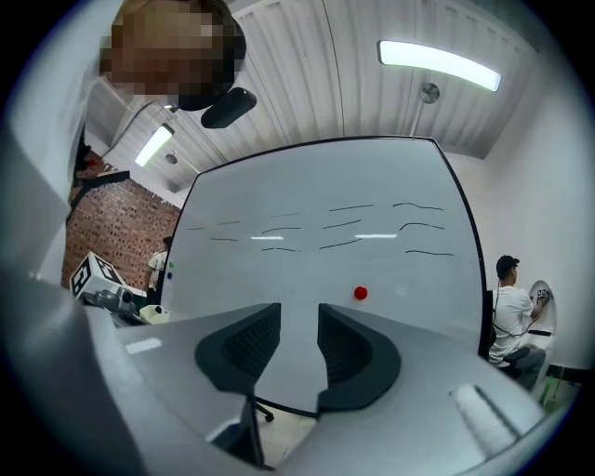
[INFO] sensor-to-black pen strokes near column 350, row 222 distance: 38 cm.
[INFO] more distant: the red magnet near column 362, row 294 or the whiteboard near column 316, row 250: The whiteboard.
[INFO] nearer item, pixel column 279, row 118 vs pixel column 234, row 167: Pixel column 234, row 167.
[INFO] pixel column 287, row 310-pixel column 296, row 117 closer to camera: Pixel column 287, row 310.
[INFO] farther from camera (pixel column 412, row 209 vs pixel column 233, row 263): Pixel column 233, row 263.
